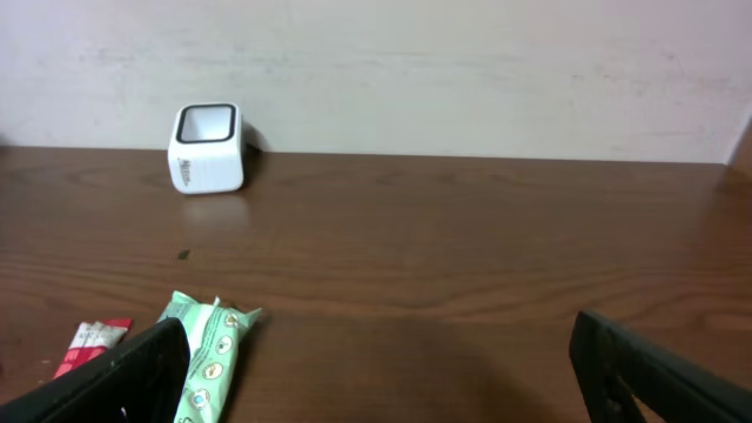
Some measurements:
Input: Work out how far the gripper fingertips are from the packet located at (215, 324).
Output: 216 millimeters
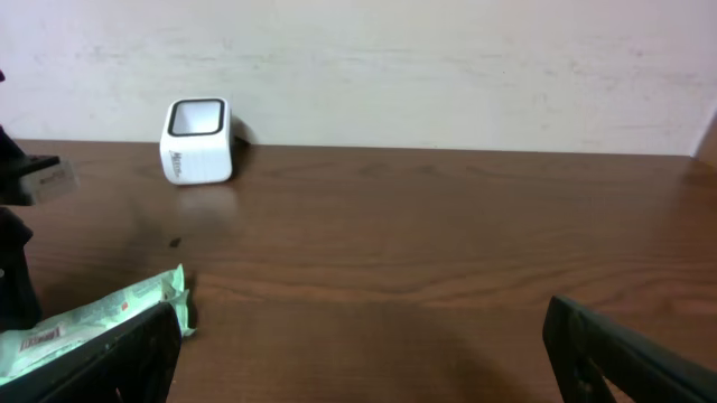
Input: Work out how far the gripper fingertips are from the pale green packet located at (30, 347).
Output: 293 millimeters
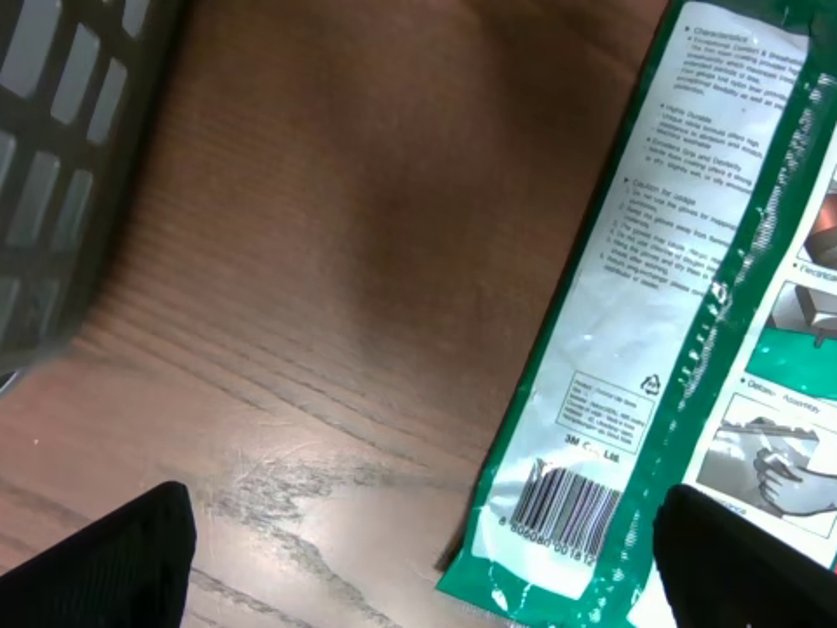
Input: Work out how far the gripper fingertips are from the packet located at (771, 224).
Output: 193 millimeters
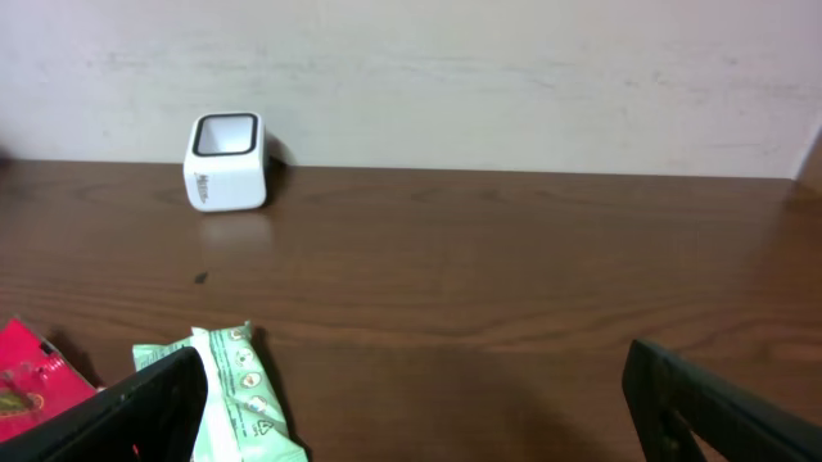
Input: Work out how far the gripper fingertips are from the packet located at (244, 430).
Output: 183 millimeters
